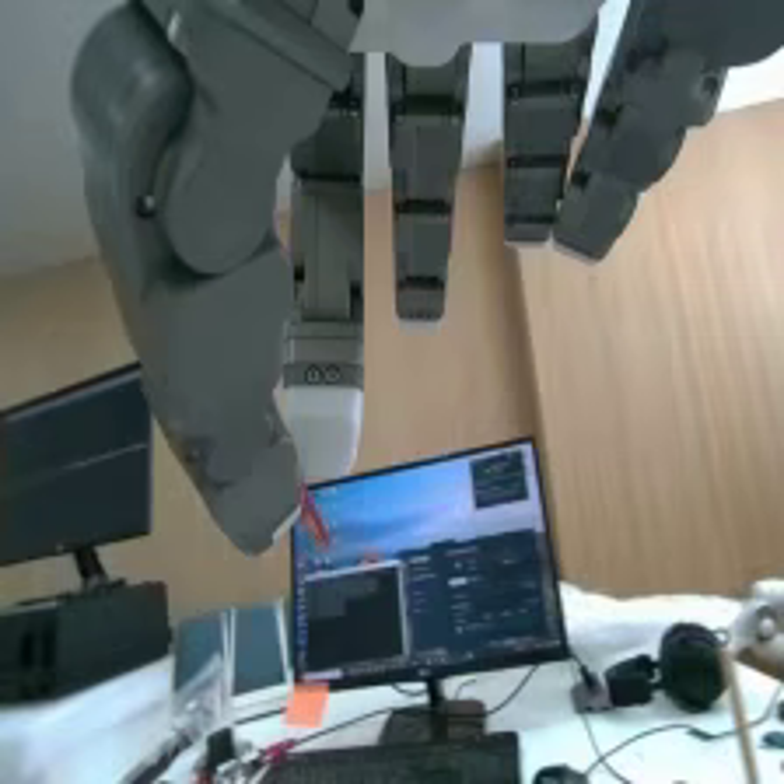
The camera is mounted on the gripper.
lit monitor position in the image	(428, 568)
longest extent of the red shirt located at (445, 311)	Not found.
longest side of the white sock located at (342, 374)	White sock not found.
